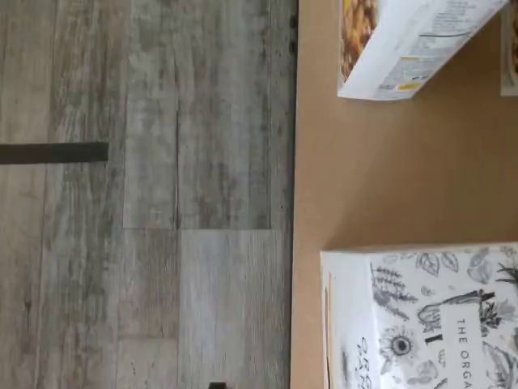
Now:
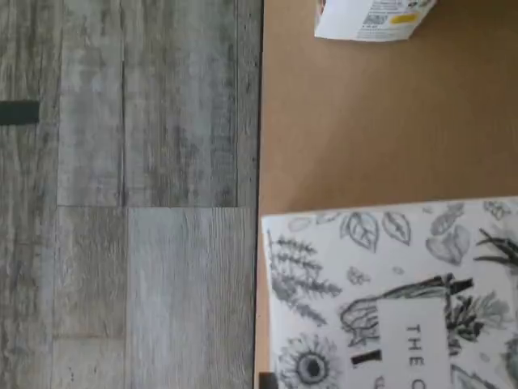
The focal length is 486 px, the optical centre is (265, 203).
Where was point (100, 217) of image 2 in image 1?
[158, 238]
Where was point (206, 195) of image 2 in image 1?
[245, 220]
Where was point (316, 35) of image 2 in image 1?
[338, 95]
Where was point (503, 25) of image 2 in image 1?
[484, 87]
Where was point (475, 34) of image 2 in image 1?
[462, 95]
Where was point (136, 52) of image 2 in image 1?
[187, 103]
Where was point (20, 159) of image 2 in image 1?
[92, 190]
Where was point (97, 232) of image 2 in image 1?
[155, 250]
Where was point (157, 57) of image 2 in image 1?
[205, 107]
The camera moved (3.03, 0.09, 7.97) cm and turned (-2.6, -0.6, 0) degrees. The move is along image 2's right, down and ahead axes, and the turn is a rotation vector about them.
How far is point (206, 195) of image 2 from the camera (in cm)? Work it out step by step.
Same point in image 1: (245, 220)
Lens distortion: small
With the camera's turn undone = (245, 220) rotated by (2.6, 0.6, 0) degrees = (250, 198)
Disparity in x = 250 − 206 = 44 px
Pixels from centre = 250 − 265 = -15 px
Depth = (focal length × move right − pixels from centre × move ahead) ÷ disparity = (486 × 3.03 − (-15) × 7.97) ÷ 44 = (1472.58 − (-119.55)) ÷ 44 = 1592.13 ÷ 44 = 36.2 cm
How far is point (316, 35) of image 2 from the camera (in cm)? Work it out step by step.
Same point in image 1: (338, 95)
Lens distortion: small
With the camera's turn undone = (338, 95) rotated by (2.6, 0.6, 0) degrees = (344, 71)
Disparity in y = 71 − 35 = 36 px
Pixels from centre = 71 − 203 = -132 px
Depth = (focal length × move down − pixels from centre × move ahead) ÷ disparity = (486 × 0.09 − (-132) × 7.97) ÷ 36 = (43.74 − (-1052.04)) ÷ 36 = 1095.78 ÷ 36 = 30.4 cm
